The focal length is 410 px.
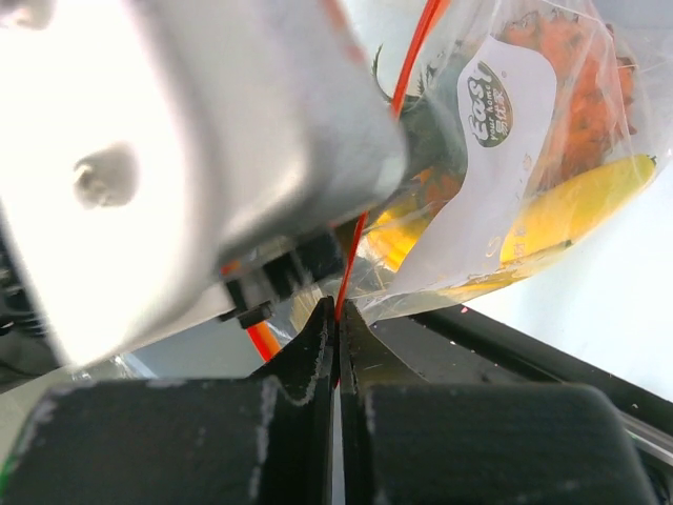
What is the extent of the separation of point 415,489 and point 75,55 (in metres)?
0.058

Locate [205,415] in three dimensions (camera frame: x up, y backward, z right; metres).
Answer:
(-0.013, -0.032, -0.010)

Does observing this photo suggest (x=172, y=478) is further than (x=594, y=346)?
No

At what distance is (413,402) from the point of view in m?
0.032

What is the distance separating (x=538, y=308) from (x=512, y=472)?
366 mm

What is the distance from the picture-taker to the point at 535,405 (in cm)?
3.2

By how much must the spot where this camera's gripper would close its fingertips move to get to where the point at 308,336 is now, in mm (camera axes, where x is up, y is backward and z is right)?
(-5, 45, -6)

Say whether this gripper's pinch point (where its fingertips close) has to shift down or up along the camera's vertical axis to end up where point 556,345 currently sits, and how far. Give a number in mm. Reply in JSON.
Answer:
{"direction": "down", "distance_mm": 66}

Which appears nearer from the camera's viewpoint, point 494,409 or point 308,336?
point 494,409

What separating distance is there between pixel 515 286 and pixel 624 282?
0.264 feet

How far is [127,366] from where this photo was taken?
102.8 cm

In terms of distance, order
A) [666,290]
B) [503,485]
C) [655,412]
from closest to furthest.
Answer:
1. [503,485]
2. [666,290]
3. [655,412]

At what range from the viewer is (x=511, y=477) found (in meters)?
0.029

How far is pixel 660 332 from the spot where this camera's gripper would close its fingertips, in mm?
297

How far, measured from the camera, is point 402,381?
0.238 feet

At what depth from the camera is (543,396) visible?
32 mm

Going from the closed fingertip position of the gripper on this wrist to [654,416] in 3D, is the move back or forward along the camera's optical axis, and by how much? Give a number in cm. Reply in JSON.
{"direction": "forward", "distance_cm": 18.1}

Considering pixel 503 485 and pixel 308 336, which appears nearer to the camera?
pixel 503 485

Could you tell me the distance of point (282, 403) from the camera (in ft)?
0.131

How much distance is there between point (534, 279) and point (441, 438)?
354mm

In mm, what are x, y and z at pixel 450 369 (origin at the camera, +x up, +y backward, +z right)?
(-122, -420, 119)

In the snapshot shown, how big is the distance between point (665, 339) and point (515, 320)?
10.9 cm

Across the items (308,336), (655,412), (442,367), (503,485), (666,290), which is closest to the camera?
(503,485)

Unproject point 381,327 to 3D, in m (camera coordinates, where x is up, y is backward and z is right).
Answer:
(-0.086, -0.460, 0.051)

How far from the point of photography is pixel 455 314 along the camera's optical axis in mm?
408

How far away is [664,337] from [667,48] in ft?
0.667

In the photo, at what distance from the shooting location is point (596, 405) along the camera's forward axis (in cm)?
3.2
